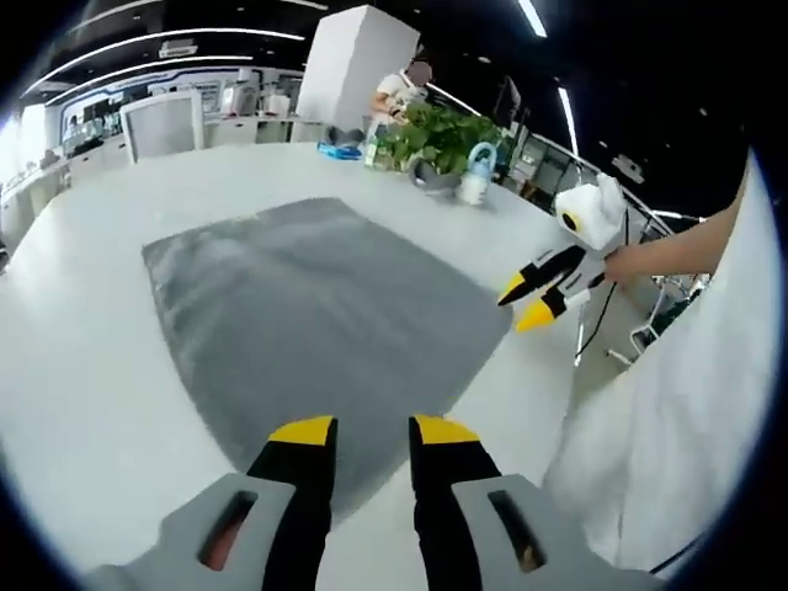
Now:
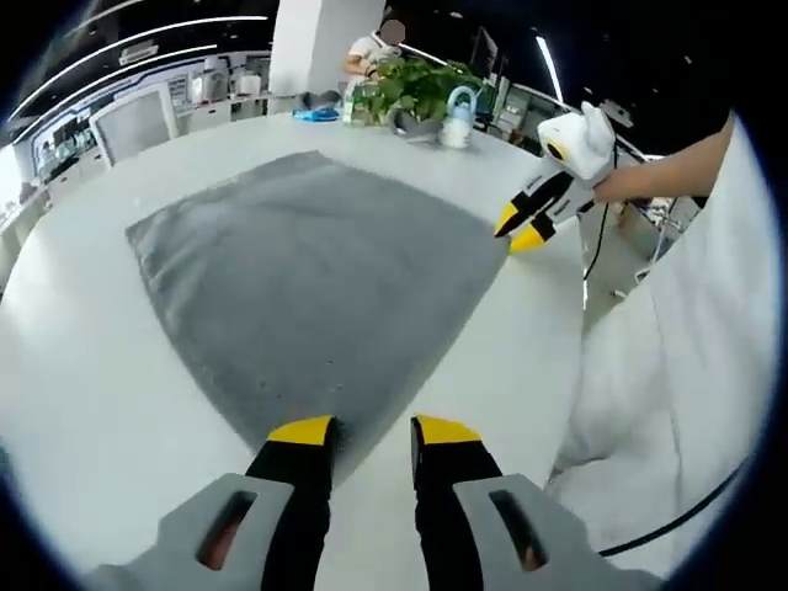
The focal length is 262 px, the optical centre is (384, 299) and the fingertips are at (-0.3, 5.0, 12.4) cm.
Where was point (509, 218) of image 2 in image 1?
[515, 287]
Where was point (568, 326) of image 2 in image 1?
[554, 409]
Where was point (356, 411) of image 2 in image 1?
[355, 466]
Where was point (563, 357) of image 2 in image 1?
[545, 437]
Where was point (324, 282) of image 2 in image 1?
[333, 340]
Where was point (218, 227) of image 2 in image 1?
[236, 267]
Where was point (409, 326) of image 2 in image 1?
[410, 395]
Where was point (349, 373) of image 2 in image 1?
[348, 428]
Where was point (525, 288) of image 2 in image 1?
[521, 368]
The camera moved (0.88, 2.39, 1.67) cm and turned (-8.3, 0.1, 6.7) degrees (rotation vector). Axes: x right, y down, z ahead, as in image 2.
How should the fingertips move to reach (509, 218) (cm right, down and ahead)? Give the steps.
Match in image 1: (515, 287)
Lens distortion: too large to triangulate
Estimated depth ≈ 28.5 cm
Right of the camera ≈ 15.4 cm
Down from the camera ≈ -10.0 cm
From the fingertips = (right, down, depth) − fingertips = (15.4, -10.0, 28.5) − (-0.3, 5.0, 12.4) = (15.7, -15.0, 16.1) cm
Would the fingertips close on that exact spot? no
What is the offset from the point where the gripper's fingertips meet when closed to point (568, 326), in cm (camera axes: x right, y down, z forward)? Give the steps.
Match in image 1: (554, 409)
Lens distortion: too large to triangulate
Estimated depth ≈ 21.2 cm
Right of the camera ≈ 18.4 cm
Down from the camera ≈ 2.7 cm
From the fingertips = (right, down, depth) − fingertips = (18.4, 2.7, 21.2) − (-0.3, 5.0, 12.4) = (18.7, -2.3, 8.8) cm
Would the fingertips close on that exact spot? no
